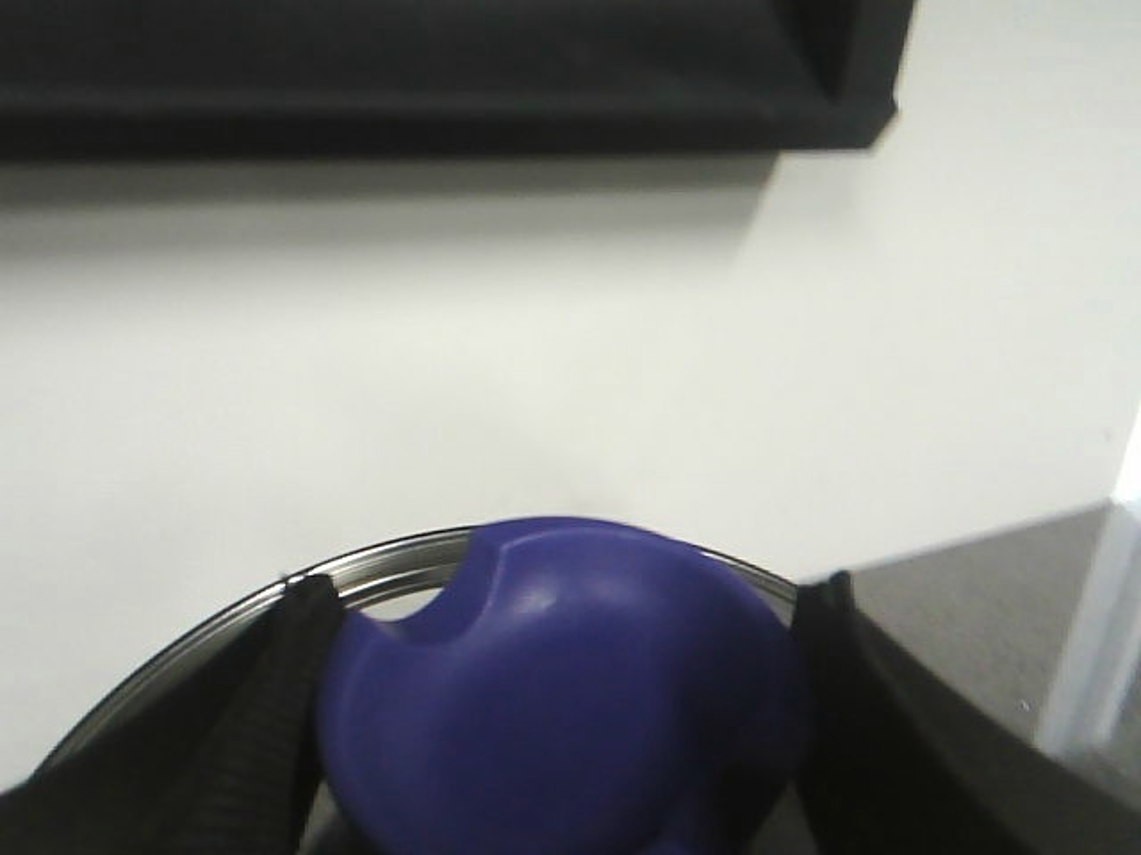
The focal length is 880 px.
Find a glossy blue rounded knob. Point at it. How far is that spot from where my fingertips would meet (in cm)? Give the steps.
Where the fingertips would meet: at (568, 641), depth ≈ 11.6 cm
Glossy blue rounded knob: at (592, 695), depth ≈ 10.9 cm
Ahead = object depth - fingertip depth = 10.9 - 11.6 = -0.7 cm
Right of the fingertips ≈ 0.3 cm
Down from the fingertips ≈ 0.4 cm
Total distance = √(ahead² + right² + down²) = √((-0.7)² + 0.3² + 0.4²) = 0.9 cm
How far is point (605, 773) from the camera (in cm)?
10.2
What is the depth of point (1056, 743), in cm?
48.4
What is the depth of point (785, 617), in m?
0.158
